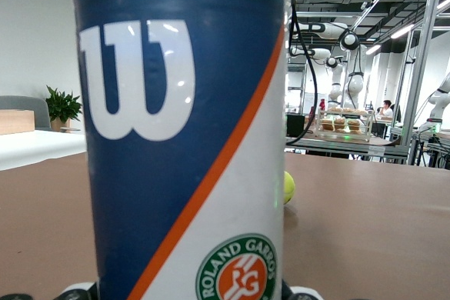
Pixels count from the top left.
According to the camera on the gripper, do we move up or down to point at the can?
Up.
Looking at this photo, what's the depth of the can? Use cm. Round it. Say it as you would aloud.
Seven centimetres.
